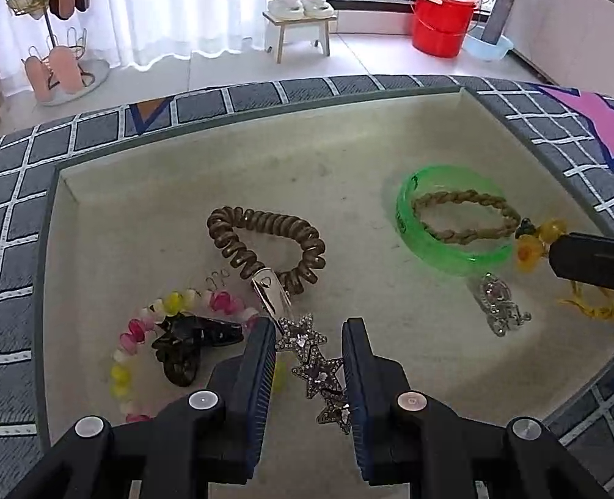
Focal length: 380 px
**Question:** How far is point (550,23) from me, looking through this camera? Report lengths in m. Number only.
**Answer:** 1.323

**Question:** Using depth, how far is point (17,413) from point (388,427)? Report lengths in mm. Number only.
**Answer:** 169

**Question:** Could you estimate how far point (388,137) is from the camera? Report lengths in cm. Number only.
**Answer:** 24.7

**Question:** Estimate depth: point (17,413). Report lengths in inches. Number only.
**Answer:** 5.0

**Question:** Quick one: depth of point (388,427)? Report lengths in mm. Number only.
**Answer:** 71

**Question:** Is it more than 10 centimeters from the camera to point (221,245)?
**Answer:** yes

